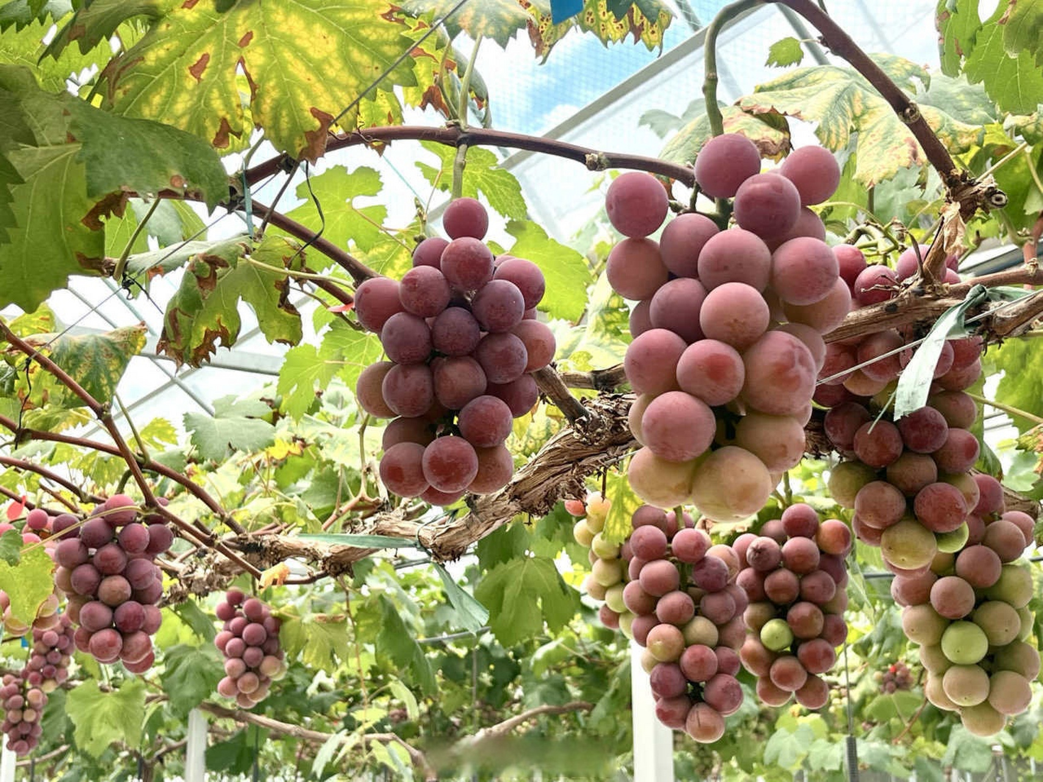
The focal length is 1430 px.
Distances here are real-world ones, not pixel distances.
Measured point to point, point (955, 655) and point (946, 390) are 0.204 meters apart.
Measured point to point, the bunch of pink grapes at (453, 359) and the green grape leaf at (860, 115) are 0.411 meters apart.
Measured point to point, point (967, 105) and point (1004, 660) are 0.436 meters apart.
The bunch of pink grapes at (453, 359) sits 0.784 meters from the camera.
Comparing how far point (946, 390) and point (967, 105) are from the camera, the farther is point (967, 105).
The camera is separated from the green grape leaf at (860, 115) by 1.024 meters.
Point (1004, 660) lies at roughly 1.034 meters from the camera.
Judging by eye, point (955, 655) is 1.023 meters from the camera.
